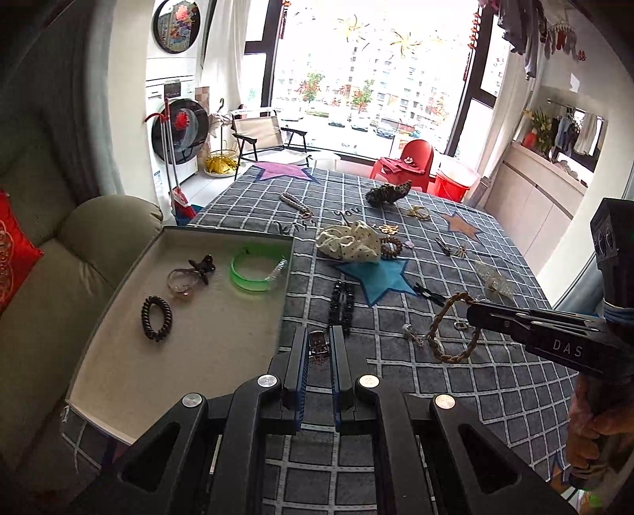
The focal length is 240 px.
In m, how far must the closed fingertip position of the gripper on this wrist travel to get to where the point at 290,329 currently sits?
0.139

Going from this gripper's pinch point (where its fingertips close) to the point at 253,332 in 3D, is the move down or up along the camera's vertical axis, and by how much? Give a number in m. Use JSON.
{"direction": "down", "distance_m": 0.031}

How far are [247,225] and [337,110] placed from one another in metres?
1.962

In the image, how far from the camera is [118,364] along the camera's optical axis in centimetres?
18.4

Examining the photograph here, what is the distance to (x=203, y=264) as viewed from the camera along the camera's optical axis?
11.40 inches

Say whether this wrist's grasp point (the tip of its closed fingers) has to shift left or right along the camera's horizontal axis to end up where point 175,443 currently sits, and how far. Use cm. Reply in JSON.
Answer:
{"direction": "left", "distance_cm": 4.0}

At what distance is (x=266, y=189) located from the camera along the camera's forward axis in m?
0.516

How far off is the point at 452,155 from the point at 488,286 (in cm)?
207.2

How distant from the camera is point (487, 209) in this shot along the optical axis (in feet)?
6.112

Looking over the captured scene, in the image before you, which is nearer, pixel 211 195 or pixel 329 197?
pixel 329 197

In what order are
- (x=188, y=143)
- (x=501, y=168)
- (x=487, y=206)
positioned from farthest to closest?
(x=487, y=206)
(x=501, y=168)
(x=188, y=143)

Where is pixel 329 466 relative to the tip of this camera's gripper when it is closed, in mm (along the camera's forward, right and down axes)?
(32, 9, 133)

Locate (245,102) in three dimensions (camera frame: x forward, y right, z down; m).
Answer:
(1.667, -0.636, -1.443)

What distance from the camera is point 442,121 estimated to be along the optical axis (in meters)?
1.690

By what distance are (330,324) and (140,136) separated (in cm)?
116.3

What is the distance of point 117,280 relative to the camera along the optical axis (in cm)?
40.3

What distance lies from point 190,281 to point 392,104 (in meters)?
2.176

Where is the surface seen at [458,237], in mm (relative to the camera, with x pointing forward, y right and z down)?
(486, 313, -77)

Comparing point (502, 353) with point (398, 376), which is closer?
point (398, 376)

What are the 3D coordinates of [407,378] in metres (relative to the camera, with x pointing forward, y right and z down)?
(0.236, 0.095, 0.116)

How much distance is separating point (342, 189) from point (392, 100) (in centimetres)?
178.0

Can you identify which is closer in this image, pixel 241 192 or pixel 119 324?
pixel 119 324

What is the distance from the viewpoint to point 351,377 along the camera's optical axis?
8.3cm

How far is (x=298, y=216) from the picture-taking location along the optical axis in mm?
440

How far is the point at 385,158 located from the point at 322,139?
26.31 inches

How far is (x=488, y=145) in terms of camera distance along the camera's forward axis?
1.577m

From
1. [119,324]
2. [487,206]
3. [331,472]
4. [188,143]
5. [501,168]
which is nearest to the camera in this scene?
[331,472]
